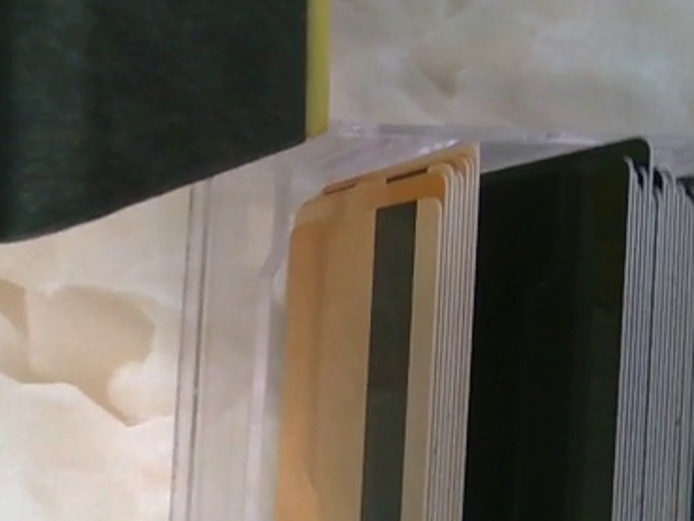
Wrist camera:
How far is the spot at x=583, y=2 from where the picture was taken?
19.6 centimetres

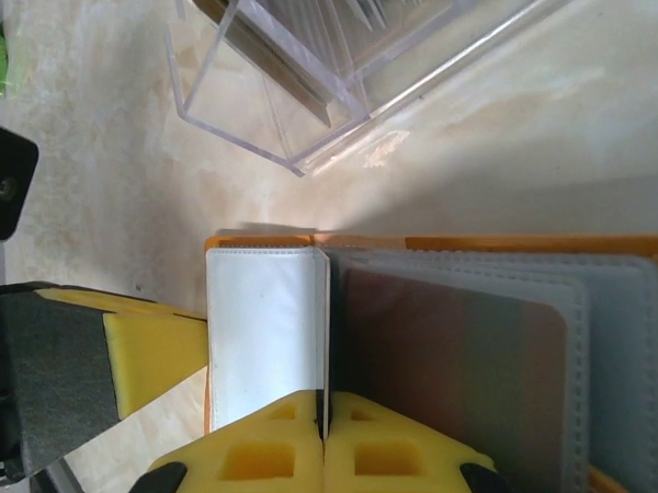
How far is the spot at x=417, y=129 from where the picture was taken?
10.2 centimetres

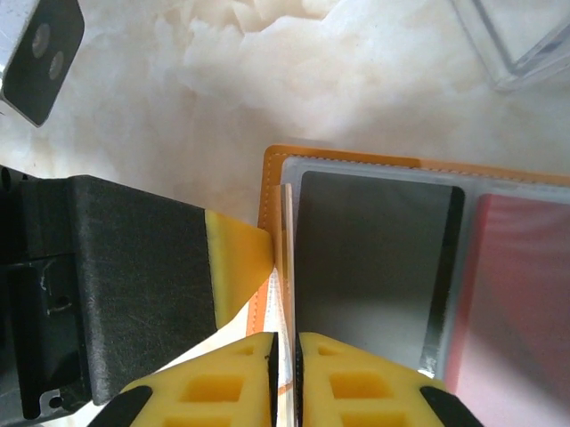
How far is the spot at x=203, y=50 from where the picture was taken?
15.2 centimetres

